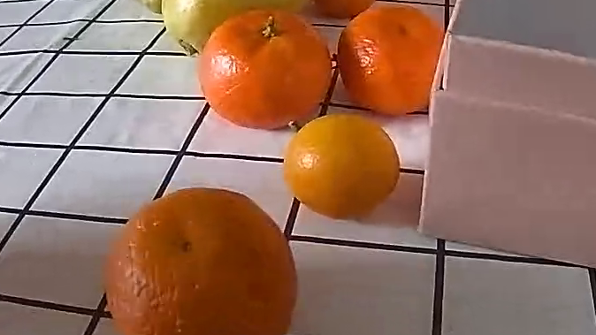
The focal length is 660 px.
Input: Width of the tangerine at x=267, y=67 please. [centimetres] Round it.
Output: 5 cm
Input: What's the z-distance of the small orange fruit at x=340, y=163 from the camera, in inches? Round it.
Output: 8 in
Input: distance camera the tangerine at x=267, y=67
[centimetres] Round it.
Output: 22 cm
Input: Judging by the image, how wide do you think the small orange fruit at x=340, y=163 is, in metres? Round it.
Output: 0.03 m
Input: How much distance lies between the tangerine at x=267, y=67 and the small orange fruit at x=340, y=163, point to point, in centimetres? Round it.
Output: 5 cm
